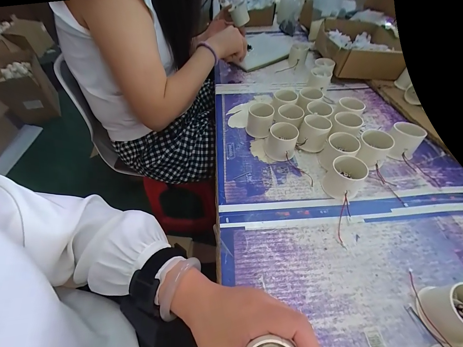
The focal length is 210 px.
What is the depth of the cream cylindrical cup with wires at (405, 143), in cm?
38.6
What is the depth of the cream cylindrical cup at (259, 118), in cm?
43.2
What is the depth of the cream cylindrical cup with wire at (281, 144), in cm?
39.2
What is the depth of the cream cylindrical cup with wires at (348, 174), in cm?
34.1
